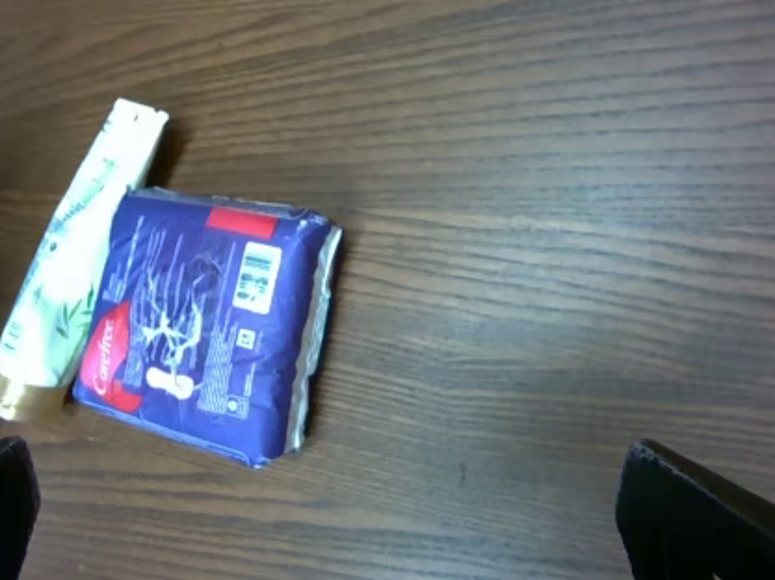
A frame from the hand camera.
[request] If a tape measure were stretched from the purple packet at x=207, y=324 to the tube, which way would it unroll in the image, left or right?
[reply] left
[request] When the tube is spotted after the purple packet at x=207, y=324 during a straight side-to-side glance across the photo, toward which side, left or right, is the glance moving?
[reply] left
